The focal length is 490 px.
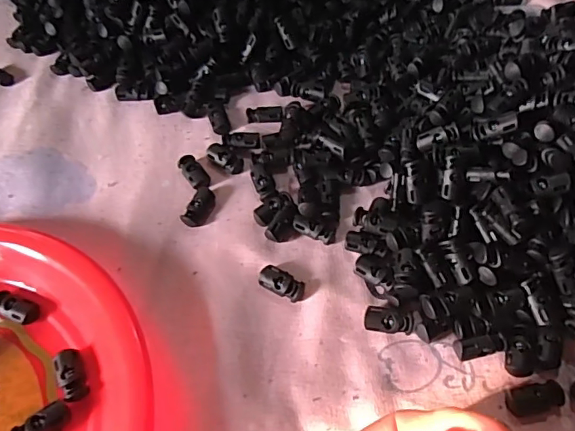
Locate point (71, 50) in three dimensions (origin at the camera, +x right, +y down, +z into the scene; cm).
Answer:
(-17.6, -13.4, 40.1)

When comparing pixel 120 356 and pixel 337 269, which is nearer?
pixel 120 356

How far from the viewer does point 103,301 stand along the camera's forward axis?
27.0cm

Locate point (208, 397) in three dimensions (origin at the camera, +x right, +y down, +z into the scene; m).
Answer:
(-0.041, 0.096, 0.256)

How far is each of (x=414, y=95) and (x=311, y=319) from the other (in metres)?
0.178

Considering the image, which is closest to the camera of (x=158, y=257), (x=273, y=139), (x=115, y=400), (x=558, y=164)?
(x=115, y=400)

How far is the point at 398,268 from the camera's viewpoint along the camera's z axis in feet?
0.918

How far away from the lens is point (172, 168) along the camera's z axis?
0.351 meters

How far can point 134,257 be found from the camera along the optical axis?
0.309m

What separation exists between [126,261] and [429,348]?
18.9 cm

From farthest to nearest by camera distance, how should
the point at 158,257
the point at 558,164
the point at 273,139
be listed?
the point at 273,139, the point at 158,257, the point at 558,164

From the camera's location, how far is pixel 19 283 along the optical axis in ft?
0.984

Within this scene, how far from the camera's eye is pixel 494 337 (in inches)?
10.32

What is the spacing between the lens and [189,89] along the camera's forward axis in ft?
1.216

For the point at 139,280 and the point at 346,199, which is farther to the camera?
the point at 346,199

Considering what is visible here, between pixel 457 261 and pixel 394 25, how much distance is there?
0.228 meters

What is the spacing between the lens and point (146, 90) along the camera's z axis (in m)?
0.386

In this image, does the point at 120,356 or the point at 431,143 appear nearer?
the point at 120,356

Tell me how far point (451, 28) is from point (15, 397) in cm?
39.9

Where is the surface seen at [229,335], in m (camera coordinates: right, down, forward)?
(-0.033, 0.068, 0.277)

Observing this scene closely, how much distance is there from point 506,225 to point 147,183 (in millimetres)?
234

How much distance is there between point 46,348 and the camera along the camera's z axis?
0.277 metres

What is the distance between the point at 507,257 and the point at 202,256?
181 millimetres
